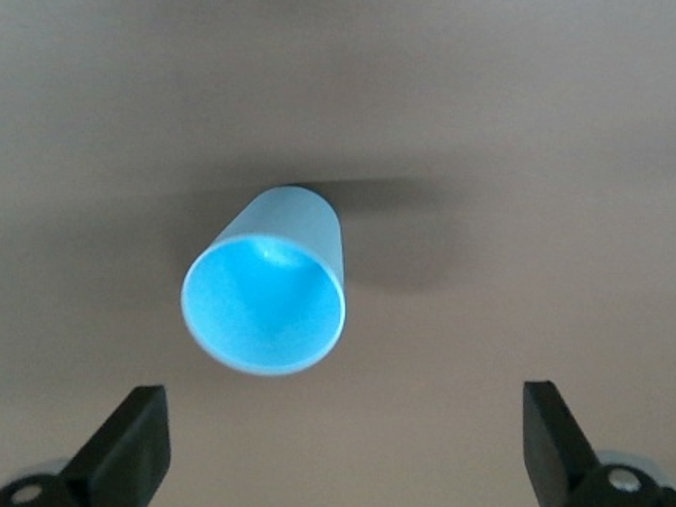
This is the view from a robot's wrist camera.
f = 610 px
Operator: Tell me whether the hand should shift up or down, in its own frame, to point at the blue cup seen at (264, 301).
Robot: down
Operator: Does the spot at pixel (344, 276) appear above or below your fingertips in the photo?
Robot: above
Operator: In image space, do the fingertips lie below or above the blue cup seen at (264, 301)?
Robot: below
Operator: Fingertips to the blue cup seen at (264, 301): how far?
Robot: 18.8 centimeters
